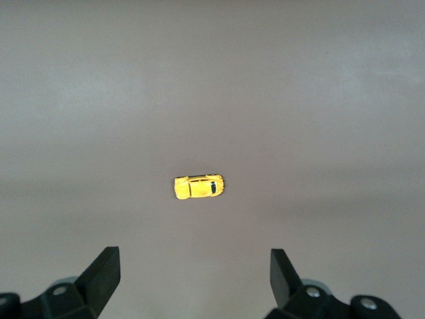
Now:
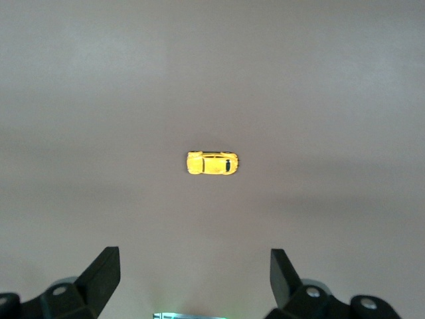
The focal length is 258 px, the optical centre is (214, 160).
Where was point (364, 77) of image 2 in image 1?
[332, 89]
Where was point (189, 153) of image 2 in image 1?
[176, 180]
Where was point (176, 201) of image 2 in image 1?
[169, 227]
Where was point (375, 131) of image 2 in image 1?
[351, 138]
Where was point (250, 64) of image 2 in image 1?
[223, 90]
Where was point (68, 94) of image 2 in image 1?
[56, 136]
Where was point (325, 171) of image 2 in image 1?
[309, 182]
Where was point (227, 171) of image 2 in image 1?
[213, 193]
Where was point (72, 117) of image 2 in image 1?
[62, 158]
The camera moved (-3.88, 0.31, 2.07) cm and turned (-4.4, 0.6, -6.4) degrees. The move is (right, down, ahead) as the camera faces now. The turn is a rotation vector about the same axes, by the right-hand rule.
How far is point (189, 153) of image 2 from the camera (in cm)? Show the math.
In image 1: (176, 180)
Lens distortion: small
With the camera's turn undone = (176, 180) rotated by (4.4, -0.6, 6.4) degrees = (172, 156)
Disparity in x = 172 - 189 = -17 px
Pixels from centre = 172 - 214 = -42 px
Depth = (focal length * move right - pixels from centre * move ahead) / disparity = (258 * (-3.88) - (-42) * 2.07) / (-17) = (-1001.04 - (-86.94)) / (-17) = -914.1 / (-17) = 53.8 cm
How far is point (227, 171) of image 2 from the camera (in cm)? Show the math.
In image 1: (213, 193)
Lens distortion: small
With the camera's turn undone = (213, 193) rotated by (4.4, -0.6, 6.4) degrees = (208, 173)
Disparity in x = 208 - 227 = -19 px
Pixels from centre = 208 - 214 = -6 px
Depth = (focal length * move right - pixels from centre * move ahead) / disparity = (258 * (-3.88) - (-6) * 2.07) / (-19) = (-1001.04 - (-12.42)) / (-19) = -988.62 / (-19) = 52.0 cm
